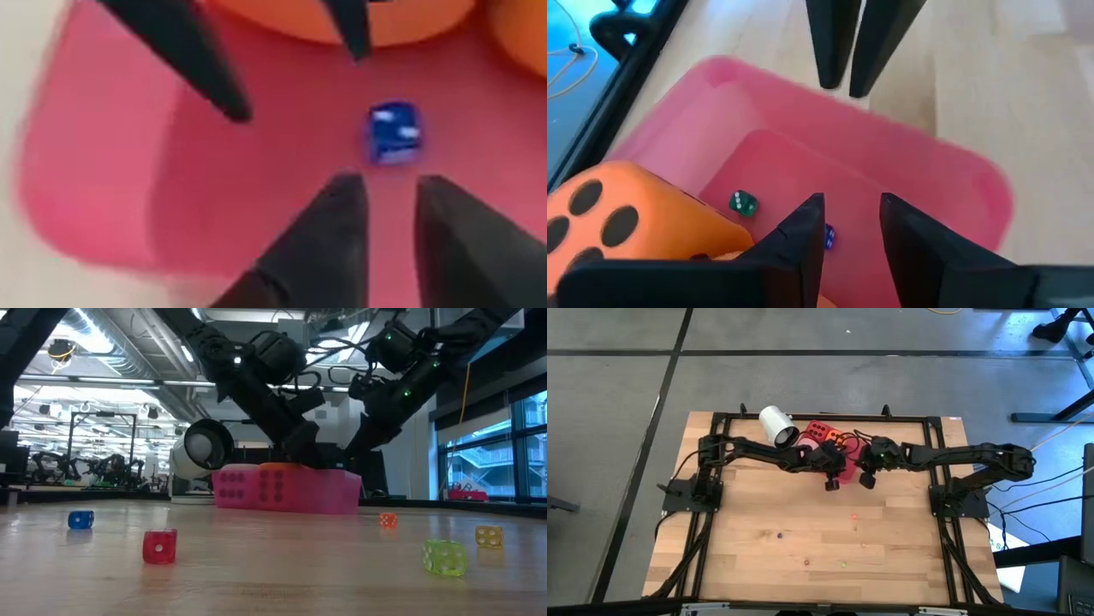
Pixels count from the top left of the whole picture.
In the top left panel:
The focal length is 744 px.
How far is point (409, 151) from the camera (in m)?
0.205
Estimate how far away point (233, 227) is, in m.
0.199
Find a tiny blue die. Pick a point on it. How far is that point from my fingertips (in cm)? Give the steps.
Where the fingertips would meet: pixel (401, 208), depth ≈ 10.9 cm
Tiny blue die: pixel (393, 130), depth ≈ 20.3 cm
Forward = object depth - fingertip depth = 20.3 - 10.9 = 9.4 cm
Right of the fingertips ≈ 0.7 cm
Down from the fingertips ≈ -0.5 cm
Straight-line distance = √(forward² + right² + down²) = √(9.4² + 0.7² + (-0.5)²) = 9.4 cm
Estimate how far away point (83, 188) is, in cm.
20.2
